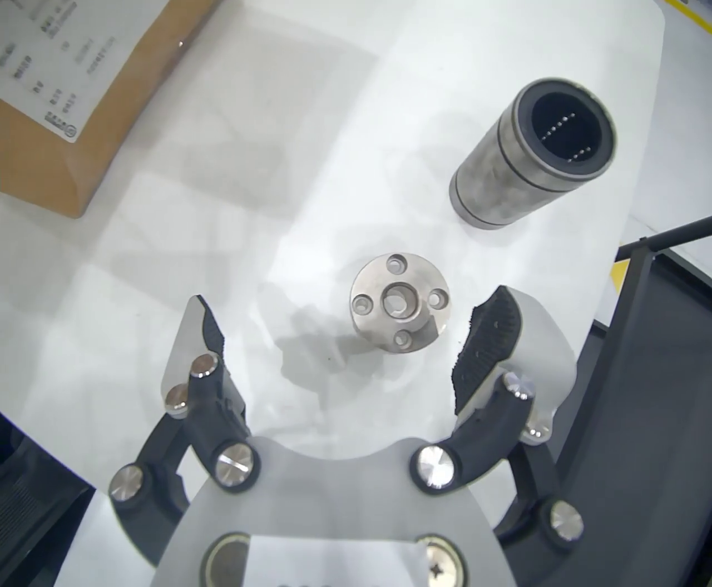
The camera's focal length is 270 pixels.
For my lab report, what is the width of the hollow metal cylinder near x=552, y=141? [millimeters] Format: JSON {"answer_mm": 48}
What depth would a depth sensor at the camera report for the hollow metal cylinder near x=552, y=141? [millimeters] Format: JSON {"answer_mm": 132}
